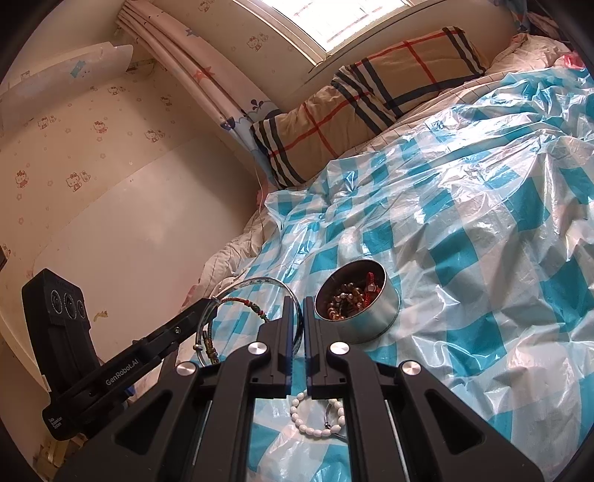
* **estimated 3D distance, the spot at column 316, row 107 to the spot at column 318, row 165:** 272 mm
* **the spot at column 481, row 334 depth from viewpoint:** 137 mm
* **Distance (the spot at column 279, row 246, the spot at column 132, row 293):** 634 mm
